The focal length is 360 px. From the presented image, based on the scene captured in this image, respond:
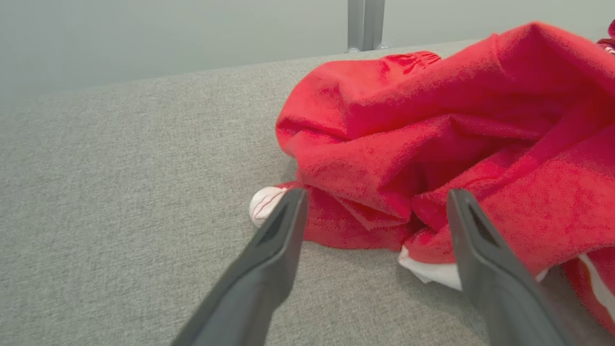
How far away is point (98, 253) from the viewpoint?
200 mm

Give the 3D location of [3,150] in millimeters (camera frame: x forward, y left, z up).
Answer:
(279, 218, 16)

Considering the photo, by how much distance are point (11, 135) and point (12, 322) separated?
18.0 cm

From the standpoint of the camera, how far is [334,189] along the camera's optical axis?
156 mm

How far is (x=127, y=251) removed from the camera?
0.654ft

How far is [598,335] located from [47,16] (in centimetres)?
72.6

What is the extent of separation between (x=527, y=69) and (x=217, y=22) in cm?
59.1

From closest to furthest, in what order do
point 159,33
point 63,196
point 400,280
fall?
point 400,280 < point 63,196 < point 159,33

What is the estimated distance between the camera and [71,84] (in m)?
0.628

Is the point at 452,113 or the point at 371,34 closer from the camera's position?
the point at 452,113

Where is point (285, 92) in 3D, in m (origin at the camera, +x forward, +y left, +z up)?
(0.317, 0.019, 0.071)

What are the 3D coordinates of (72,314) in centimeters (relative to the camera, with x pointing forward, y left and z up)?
(17.6, 10.9, -6.6)

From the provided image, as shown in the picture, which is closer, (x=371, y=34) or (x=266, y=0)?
(x=266, y=0)

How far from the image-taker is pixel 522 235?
0.118 metres

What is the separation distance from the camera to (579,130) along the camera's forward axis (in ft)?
0.364

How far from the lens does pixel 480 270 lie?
0.242 feet

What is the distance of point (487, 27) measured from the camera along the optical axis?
726 millimetres

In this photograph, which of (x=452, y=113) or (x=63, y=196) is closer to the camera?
(x=452, y=113)

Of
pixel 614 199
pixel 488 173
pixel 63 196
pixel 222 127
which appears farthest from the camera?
pixel 222 127

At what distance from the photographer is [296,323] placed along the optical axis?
163 millimetres

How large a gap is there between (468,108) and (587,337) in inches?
4.97

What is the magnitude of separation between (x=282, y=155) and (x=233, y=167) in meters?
0.033

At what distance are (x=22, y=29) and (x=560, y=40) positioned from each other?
0.692 metres
